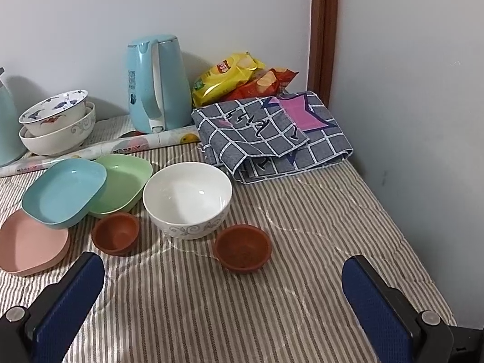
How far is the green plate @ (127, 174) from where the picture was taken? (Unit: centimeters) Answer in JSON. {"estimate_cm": 50.5}
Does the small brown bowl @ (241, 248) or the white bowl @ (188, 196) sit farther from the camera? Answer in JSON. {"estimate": "white bowl"}
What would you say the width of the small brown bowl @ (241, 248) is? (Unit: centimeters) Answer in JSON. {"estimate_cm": 7.1}
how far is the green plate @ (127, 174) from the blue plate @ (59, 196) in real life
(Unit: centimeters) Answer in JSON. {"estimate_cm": 13.8}
